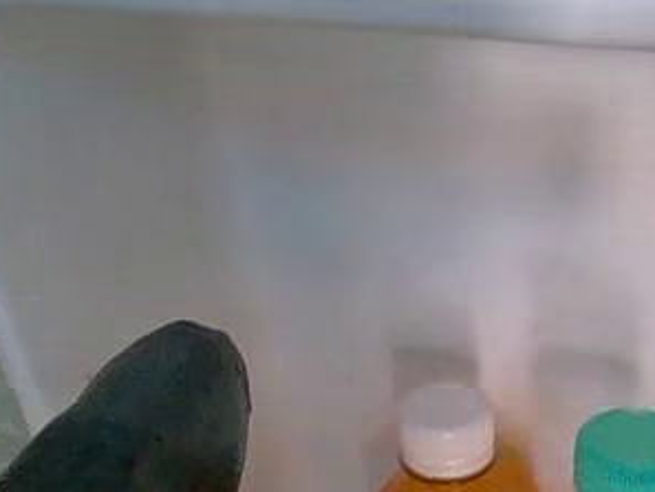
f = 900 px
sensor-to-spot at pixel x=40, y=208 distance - 234 millimeters
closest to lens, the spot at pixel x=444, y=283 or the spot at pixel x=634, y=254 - the spot at pixel x=634, y=254
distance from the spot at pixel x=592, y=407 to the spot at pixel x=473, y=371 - 37 millimeters
